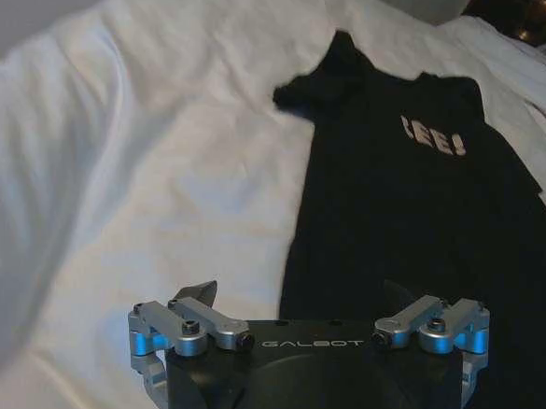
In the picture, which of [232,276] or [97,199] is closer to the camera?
[232,276]

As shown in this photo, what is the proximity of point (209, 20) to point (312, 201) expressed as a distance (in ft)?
1.352

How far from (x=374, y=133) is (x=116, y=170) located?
328 mm

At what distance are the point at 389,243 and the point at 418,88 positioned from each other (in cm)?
47.6

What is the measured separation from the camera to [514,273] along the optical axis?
391 mm

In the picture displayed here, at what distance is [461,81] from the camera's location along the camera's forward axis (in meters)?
0.709

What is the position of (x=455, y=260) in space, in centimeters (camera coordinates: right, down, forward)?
(18.4, 5.6, 36.7)

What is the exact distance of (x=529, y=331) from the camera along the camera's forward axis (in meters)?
0.338

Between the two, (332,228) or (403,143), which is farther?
(403,143)

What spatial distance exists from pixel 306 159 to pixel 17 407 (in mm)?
308

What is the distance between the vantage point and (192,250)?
28.6 cm

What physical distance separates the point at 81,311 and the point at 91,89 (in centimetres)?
22.8

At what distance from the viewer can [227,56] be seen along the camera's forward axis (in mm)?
536

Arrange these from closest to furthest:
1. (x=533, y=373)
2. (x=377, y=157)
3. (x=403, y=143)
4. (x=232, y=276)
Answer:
(x=232, y=276) → (x=533, y=373) → (x=377, y=157) → (x=403, y=143)

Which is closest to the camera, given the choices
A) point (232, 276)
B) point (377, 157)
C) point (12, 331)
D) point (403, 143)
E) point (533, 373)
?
point (12, 331)

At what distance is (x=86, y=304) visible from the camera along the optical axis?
0.246 metres

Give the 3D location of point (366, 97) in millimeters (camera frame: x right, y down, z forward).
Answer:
(145, -166, 568)

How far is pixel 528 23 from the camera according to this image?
7.167 feet

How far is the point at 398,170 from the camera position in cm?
44.5

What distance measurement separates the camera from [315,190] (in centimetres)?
35.9

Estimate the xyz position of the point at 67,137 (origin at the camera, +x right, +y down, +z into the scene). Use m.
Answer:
(-0.174, -0.057, 0.314)

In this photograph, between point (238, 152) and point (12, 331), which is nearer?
point (12, 331)

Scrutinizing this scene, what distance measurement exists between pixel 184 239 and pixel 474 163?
470mm
